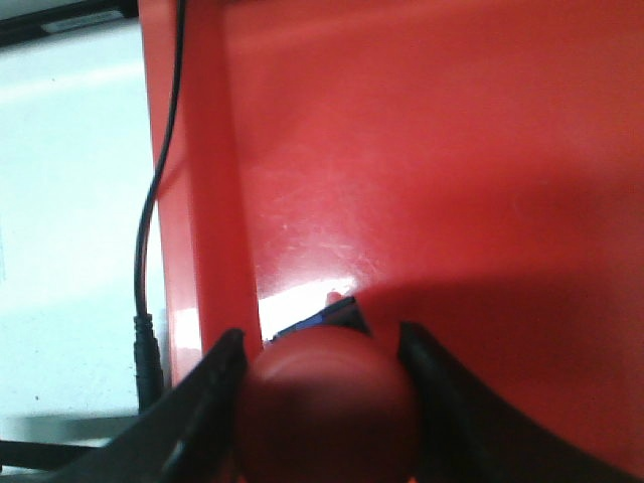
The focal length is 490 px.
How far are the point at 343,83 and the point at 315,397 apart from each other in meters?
0.14

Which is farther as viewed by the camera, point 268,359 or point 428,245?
point 428,245

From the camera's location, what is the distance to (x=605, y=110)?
186 millimetres

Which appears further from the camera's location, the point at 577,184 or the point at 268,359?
the point at 577,184

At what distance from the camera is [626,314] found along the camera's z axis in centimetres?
17.9

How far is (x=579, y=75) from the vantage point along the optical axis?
0.19 m

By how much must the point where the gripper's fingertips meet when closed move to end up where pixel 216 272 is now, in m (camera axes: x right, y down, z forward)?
(-0.041, -0.016, 0.070)

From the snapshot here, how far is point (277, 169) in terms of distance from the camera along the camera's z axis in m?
0.20

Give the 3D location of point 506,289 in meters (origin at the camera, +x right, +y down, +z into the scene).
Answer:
(0.070, 0.022, 0.186)

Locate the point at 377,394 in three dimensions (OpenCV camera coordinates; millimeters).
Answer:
(11, 30, 91)

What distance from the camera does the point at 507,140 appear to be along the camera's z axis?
0.19m

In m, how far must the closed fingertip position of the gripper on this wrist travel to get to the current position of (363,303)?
0.08

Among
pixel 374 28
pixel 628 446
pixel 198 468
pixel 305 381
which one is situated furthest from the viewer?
pixel 374 28

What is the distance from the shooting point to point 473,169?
192 mm

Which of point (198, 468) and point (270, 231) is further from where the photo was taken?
point (270, 231)

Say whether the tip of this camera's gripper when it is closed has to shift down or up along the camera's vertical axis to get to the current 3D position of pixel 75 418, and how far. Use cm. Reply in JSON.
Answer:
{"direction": "down", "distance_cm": 4.7}

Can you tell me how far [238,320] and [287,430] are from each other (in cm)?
10.5

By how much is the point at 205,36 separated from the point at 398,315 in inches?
5.30

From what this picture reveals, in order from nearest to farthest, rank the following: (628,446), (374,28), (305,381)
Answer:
(305,381)
(628,446)
(374,28)

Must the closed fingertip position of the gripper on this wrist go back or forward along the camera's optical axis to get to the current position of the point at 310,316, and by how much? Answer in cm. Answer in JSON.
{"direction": "forward", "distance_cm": 6.4}

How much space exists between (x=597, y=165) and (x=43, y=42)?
0.792ft

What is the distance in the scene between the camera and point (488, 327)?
7.34 inches

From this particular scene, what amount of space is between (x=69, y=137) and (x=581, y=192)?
213mm

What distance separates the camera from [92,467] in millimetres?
65

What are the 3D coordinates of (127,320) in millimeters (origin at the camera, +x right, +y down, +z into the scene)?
(-81, 38, 209)

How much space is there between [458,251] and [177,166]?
110 mm

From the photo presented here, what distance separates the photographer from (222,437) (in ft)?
0.28
